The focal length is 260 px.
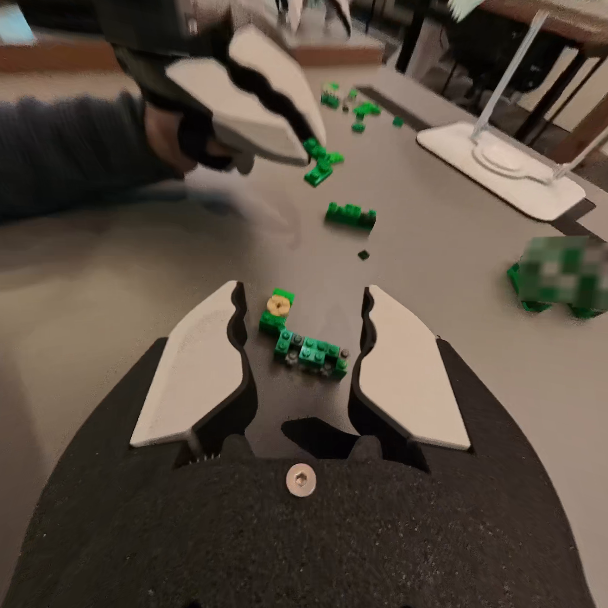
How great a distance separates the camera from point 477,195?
33.5cm

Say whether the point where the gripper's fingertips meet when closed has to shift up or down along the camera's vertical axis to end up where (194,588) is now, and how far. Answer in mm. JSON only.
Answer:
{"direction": "down", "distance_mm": 51}

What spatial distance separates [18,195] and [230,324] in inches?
8.45

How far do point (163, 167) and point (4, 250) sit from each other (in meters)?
0.130

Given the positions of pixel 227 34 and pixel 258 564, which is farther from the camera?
pixel 227 34

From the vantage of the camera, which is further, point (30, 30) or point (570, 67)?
point (570, 67)

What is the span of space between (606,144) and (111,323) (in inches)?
157.25

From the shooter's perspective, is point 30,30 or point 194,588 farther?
point 30,30

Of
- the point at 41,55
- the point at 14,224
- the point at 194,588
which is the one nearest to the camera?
the point at 194,588

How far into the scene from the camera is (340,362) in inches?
6.31

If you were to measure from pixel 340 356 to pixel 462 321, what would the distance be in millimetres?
124

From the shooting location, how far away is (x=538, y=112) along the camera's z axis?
55.13 inches

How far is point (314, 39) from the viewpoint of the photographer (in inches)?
20.21

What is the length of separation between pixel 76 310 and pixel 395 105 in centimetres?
57.0

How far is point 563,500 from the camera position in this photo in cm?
15.4

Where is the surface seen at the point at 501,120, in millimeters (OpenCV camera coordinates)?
(1960, -1819, 2528)

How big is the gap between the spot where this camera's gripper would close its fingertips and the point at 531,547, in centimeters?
11.9

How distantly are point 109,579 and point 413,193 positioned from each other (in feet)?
1.201

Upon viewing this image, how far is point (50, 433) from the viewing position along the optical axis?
134 mm

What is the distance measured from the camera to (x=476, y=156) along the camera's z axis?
0.378m

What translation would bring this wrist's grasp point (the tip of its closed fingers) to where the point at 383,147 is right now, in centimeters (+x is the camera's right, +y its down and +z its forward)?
(11.5, -21.7, 22.6)

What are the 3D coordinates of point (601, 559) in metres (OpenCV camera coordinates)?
(0.164, 0.141, 0.141)

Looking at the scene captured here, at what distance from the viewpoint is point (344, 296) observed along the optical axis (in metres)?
0.212

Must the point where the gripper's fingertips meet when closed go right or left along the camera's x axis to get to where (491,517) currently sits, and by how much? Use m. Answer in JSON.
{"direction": "right", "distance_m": 0.035}

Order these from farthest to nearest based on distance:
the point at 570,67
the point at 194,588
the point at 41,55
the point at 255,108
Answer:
the point at 570,67
the point at 41,55
the point at 255,108
the point at 194,588

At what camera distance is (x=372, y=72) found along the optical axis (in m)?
0.550

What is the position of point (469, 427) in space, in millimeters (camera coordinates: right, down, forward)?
(41, 30, 63)
